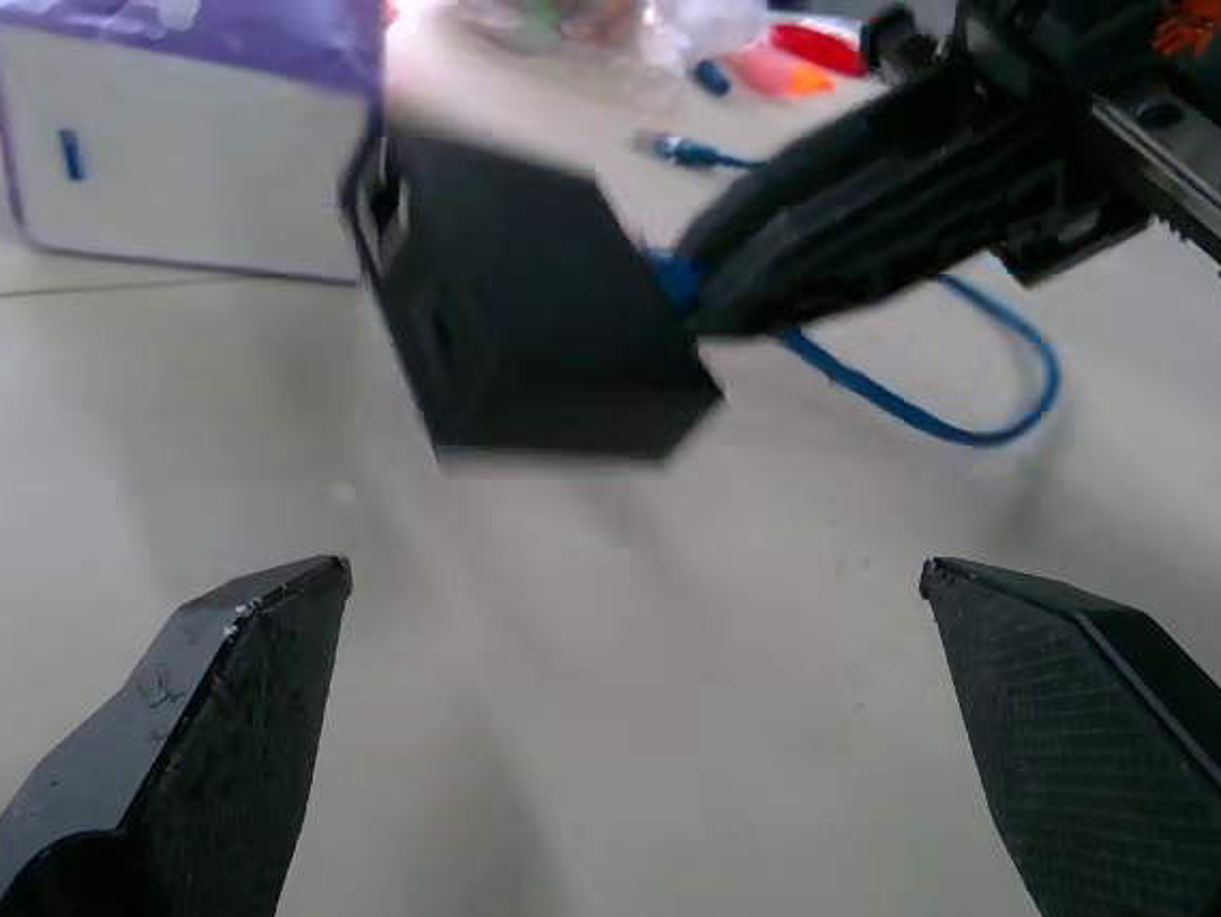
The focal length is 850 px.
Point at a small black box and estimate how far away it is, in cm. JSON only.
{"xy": [534, 326], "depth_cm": 12.4}
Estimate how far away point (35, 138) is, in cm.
19.4
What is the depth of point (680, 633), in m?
0.166
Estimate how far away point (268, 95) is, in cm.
19.8
